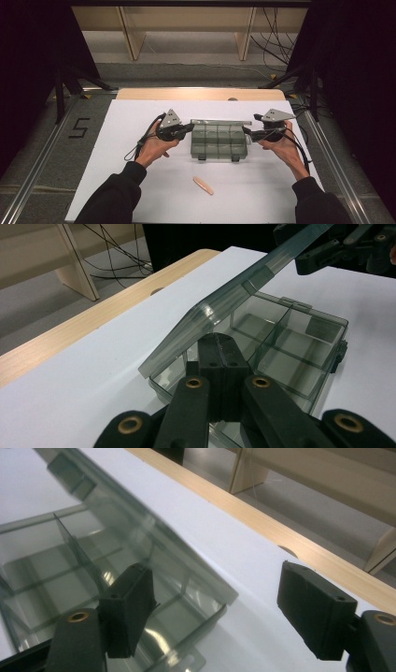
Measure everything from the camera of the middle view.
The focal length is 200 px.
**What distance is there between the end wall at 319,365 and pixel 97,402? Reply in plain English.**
Looks like 25.5 centimetres.

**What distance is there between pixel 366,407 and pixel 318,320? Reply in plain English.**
Looks like 10.5 centimetres.

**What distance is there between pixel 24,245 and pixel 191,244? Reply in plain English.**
Looks like 90.4 centimetres.

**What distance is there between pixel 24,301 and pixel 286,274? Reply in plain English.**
Looks like 190.6 centimetres.

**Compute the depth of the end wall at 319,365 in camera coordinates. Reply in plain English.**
Somewhere near 23.6 centimetres.

